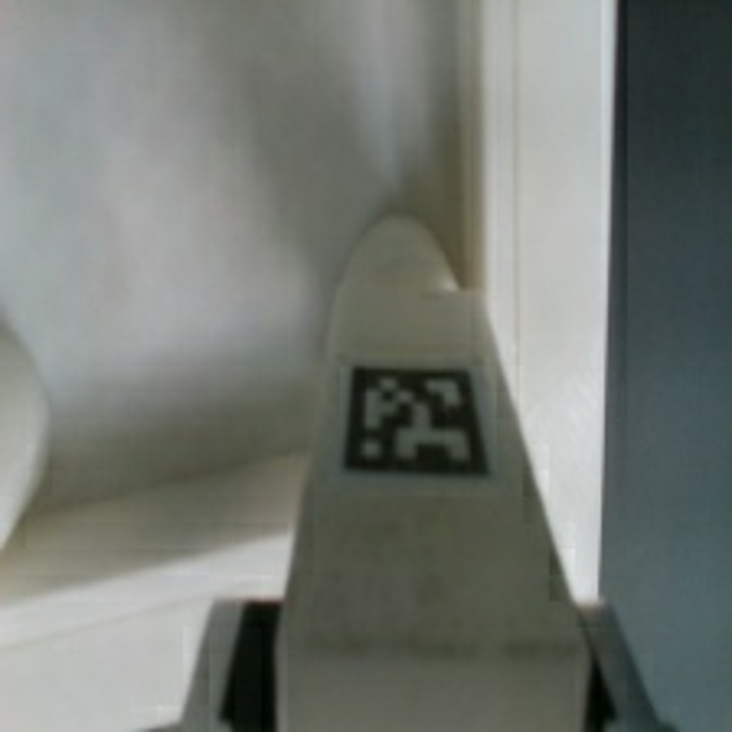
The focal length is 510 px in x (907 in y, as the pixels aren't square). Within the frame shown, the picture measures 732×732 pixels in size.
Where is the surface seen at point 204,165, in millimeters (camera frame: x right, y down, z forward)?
(-43, -28, 134)

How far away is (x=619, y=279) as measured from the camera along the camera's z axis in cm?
14.9

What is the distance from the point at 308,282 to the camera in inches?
5.59

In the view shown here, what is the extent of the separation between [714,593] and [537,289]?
0.110m

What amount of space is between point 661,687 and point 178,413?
0.170 m

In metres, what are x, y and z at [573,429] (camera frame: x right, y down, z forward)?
(0.049, 0.010, 0.126)

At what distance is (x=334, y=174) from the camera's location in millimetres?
136

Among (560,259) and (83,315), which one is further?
(83,315)

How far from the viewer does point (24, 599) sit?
0.425ft

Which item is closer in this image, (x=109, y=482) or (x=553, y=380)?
(x=553, y=380)

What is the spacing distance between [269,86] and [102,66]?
4.1cm

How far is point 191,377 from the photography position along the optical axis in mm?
146

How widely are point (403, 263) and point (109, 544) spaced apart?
0.291 feet

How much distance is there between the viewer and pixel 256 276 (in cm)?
14.1

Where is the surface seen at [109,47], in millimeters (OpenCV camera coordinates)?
(-64, -43, 127)

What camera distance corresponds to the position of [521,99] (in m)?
0.109

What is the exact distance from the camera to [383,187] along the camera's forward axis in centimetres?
13.8

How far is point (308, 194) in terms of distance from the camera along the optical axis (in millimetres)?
137

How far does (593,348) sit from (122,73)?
4.74 inches

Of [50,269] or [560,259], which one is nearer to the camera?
[560,259]
